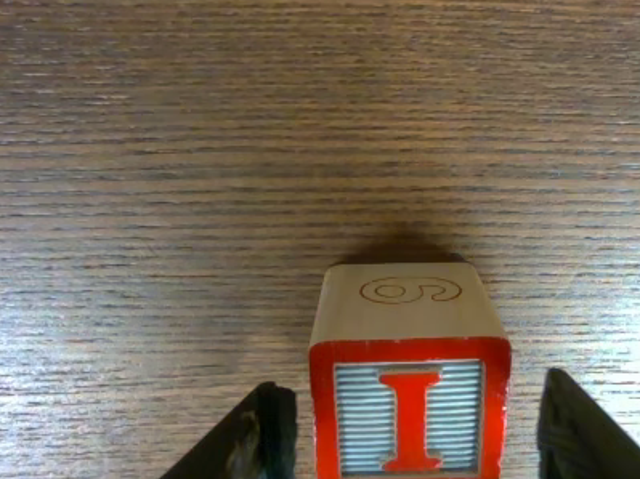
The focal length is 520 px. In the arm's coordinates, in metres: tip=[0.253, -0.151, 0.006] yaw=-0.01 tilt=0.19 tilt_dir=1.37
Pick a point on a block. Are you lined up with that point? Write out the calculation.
Block: pixel (409, 351)
Where the gripper would land: (393, 409)
Offset right in the image: about 0.002 m
Offset up in the image: about 0.019 m
Image right, in the arm's axes = (cos(yaw), sin(yaw)) = (cos(-0.01), sin(-0.01)) = (1.000, -0.010)
Image up, in the arm's axes = (-sin(yaw), cos(yaw)) = (0.010, 1.000)
Move = offset right * image right + offset up * image up = 0.002 * (1.000, -0.010) + 0.019 * (0.010, 1.000) = (0.002, 0.019) m
New position = tip + move = (0.253, -0.151) + (0.002, 0.019) = (0.255, -0.132) m
Distance to move = sqrt(0.002^2 + 0.019^2) = 0.019 m
Lined up (within 0.02 m)? 0.019 < 0.02, so yes
